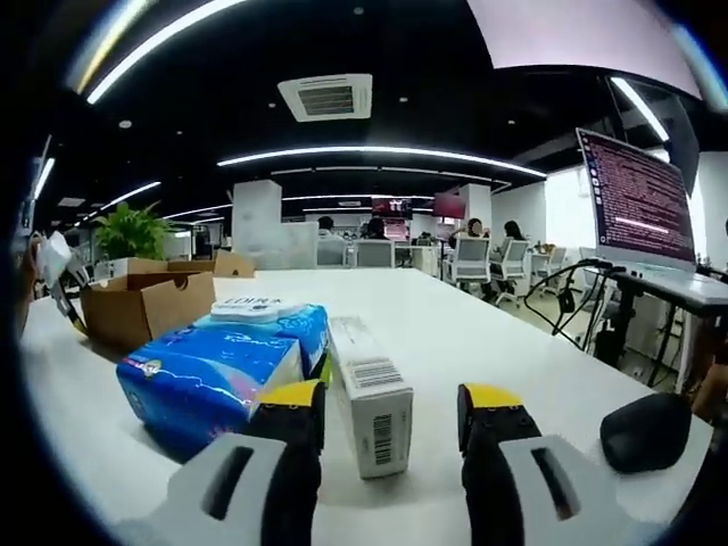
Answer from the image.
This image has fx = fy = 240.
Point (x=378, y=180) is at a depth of 481.3 centimeters.
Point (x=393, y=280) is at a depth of 77.1 centimeters.
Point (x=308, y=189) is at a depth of 469.7 centimeters.
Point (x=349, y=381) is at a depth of 10.5 centimeters.
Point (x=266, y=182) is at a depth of 454.1 centimeters.
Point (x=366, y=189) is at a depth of 484.3 centimeters.
